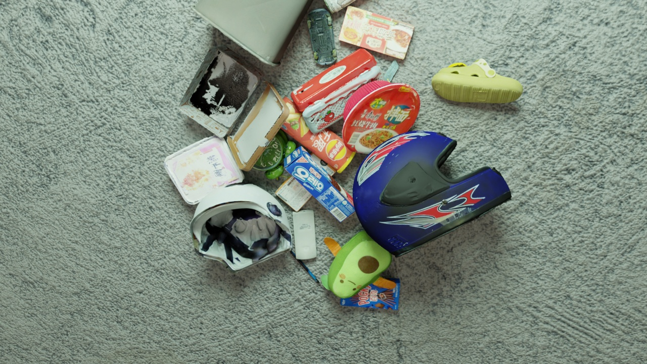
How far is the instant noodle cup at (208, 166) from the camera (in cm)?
115.7
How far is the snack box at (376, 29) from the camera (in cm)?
101.9
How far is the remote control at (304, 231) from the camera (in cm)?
120.9
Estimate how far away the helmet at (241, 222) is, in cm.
113.1
